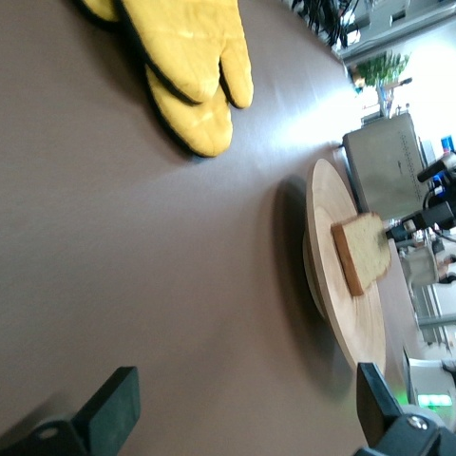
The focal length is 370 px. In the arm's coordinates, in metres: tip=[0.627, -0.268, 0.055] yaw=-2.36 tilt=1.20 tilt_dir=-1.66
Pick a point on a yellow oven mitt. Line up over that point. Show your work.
Yellow oven mitt: at (186, 37)
Where the gripper would land: (148, 383)
Offset right in the image ≈ -0.049 m (as if seen from straight overhead; perspective puts the point's pixel right of the landing spot)
Offset up in the image ≈ 0.211 m
Image right, in the arm's axes = (cos(yaw), sin(yaw)) = (cos(-2.36), sin(-2.36)) = (-0.710, -0.704)
Image up, in the arm's axes = (-sin(yaw), cos(yaw)) = (0.704, -0.710)
Move = offset right × image right + offset up × image up = -0.049 × (-0.710, -0.704) + 0.211 × (0.704, -0.710) = (0.183, -0.115) m
Goal = tip + move = (0.627, -0.268) + (0.183, -0.115) = (0.810, -0.383) m
Length of the move = √(0.183² + (-0.115)²) = 0.216 m
Lined up before the move (within 0.02 m)? 0.216 ≥ 0.02, so no
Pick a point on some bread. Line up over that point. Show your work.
Bread: at (361, 241)
Where the gripper would land: (148, 383)
Offset right in the image ≈ 0.343 m
Offset up in the image ≈ 0.249 m
Image right, in the arm's axes = (cos(yaw), sin(yaw)) = (cos(-2.36), sin(-2.36)) = (-0.710, -0.704)
Image up, in the arm's axes = (-sin(yaw), cos(yaw)) = (0.704, -0.710)
Move = offset right × image right + offset up × image up = 0.343 × (-0.710, -0.704) + 0.249 × (0.704, -0.710) = (-0.068, -0.418) m
Goal = tip + move = (0.627, -0.268) + (-0.068, -0.418) = (0.559, -0.686) m
Length of the move = √((-0.068)² + (-0.418)²) = 0.423 m
Lined up before the move (within 0.02 m)? 0.423 ≥ 0.02, so no
